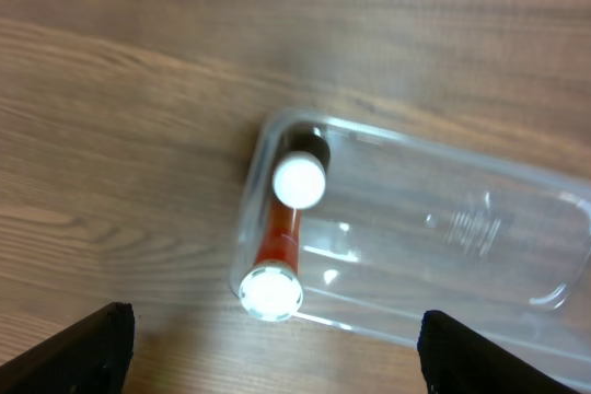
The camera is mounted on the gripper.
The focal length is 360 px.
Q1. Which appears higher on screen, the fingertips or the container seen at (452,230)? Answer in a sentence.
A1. The container seen at (452,230) is higher in the picture.

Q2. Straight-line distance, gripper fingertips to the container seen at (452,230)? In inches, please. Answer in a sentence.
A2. The Euclidean distance from the gripper fingertips to the container seen at (452,230) is 10.8 in.

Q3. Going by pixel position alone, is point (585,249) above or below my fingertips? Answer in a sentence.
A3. In the photo, point (585,249) is above the fingertips.

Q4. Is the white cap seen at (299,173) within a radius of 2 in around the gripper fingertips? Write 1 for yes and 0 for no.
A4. 0

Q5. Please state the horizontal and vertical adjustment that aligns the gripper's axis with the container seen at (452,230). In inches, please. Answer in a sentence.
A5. To line the gripper up with the container seen at (452,230) in its own frame, it should move 6.3 in right and 3.7 in down.

